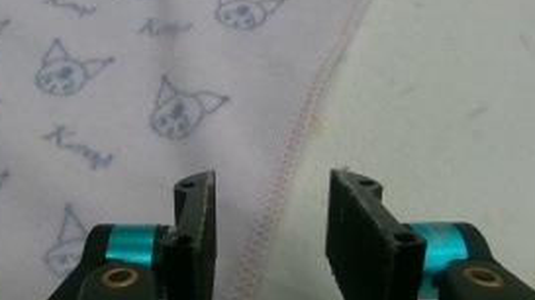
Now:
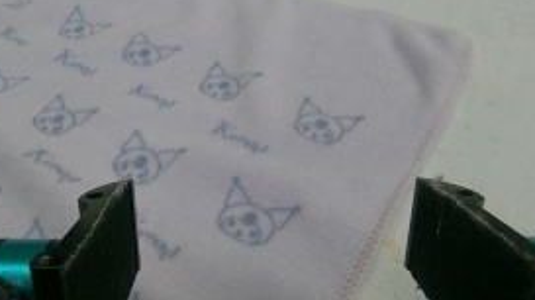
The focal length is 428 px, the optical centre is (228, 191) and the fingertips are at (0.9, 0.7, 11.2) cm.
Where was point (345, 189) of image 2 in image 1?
[271, 71]
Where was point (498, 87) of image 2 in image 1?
out of view
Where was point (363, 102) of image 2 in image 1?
out of view
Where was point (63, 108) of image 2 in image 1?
out of view
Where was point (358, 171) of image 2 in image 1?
[283, 53]
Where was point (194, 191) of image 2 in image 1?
[124, 95]
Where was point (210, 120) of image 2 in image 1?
[135, 19]
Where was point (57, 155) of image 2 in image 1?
out of view
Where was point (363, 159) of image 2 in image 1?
[287, 40]
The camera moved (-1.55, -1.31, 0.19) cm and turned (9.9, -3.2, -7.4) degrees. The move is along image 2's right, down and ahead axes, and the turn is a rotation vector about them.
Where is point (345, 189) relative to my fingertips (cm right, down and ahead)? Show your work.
Match in image 1: (271, 71)
Lens distortion: small
With the camera's turn undone = (271, 71) rotated by (-9.9, 3.2, 7.4) degrees = (304, 155)
Parallax in x = 304 - 345 = -41 px
Pixels from centre = 304 - 228 = 76 px
Depth = (focal length * move right - pixels from centre * move ahead) / parallax = (428 * (-1.55) - 76 * 0.19) / (-41) = (-663.4 - 14.44) / (-41) = -677.84 / (-41) = 16.5 cm
Right of the camera = (x - centre x) * depth / focal length = (345 - 228) * 16.5 / 428 = 4.5 cm
Down from the camera = (y - centre y) * depth / focal length = (189 - 191) * 16.5 / 428 = -0.1 cm
Offset = (right, down, depth) - fingertips = (4.5, -0.1, 16.5) - (0.9, 0.7, 11.2) = (3.6, -0.8, 5.3) cm
Between the fingers? no
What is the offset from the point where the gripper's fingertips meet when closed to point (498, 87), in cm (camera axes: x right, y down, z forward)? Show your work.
Match in image 1: out of view, so can't triangulate
Depth ≈ 19.9 cm
Right of the camera ≈ 12.7 cm
Down from the camera ≈ -4.9 cm
Offset = (right, down, depth) - fingertips = (12.7, -4.9, 19.9) - (0.9, 0.7, 11.2) = (11.8, -5.6, 8.7) cm
Between the fingers? no
